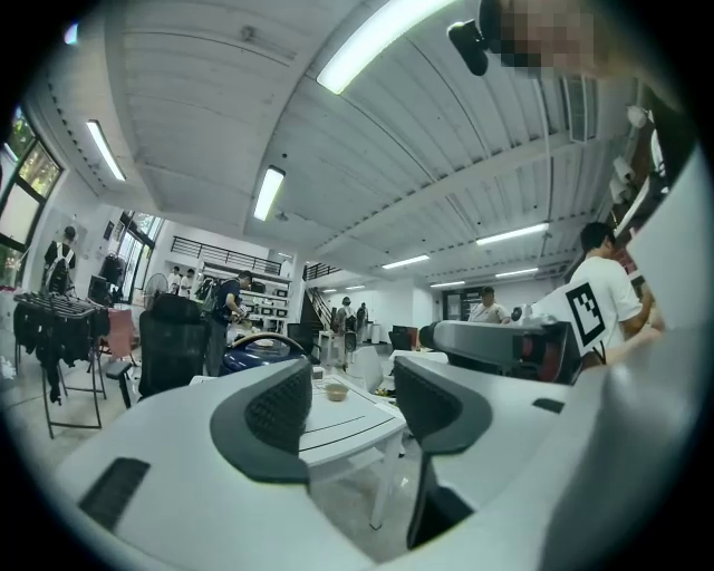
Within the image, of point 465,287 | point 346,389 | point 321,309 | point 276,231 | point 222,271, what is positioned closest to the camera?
point 346,389

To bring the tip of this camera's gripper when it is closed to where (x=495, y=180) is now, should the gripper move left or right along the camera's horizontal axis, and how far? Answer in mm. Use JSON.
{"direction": "right", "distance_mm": 1783}

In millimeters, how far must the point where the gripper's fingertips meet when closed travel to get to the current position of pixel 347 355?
3922

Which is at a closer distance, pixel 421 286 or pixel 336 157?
pixel 336 157

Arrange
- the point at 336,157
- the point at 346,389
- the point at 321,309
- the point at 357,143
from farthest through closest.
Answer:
the point at 321,309 > the point at 336,157 > the point at 357,143 > the point at 346,389

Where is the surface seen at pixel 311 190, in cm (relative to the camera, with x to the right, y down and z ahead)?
(-62.6, -131.2, 221.9)

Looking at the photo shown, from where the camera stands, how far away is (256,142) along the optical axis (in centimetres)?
134.4

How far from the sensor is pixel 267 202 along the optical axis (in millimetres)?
1931

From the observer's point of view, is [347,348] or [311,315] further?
[311,315]

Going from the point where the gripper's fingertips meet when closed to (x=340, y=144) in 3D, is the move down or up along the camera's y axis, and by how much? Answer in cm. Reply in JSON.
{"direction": "up", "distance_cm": 150.0}

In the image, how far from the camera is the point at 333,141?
1447 mm

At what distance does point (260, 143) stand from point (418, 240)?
320.2cm

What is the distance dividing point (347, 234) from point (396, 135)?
6.867 feet

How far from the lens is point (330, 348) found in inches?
148.43

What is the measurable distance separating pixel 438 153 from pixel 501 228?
2150 mm

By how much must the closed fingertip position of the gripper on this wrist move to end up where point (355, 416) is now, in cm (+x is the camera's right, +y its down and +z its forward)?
(-0.7, 46.3, 42.3)

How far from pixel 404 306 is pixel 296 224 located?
151.58 inches

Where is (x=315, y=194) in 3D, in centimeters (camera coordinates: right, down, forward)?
(-59.6, -128.7, 231.2)

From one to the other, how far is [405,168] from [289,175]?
1.482 meters

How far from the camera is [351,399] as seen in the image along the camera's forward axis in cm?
66.9

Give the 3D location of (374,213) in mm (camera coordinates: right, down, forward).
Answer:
(322, -1129, 2696)

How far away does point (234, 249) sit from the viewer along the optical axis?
6957 millimetres

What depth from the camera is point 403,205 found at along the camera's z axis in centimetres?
228.0

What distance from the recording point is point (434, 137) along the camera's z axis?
1.282m

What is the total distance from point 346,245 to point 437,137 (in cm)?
294.4

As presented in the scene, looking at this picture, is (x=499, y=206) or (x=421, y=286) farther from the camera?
(x=421, y=286)

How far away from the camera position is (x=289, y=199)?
240.4 centimetres
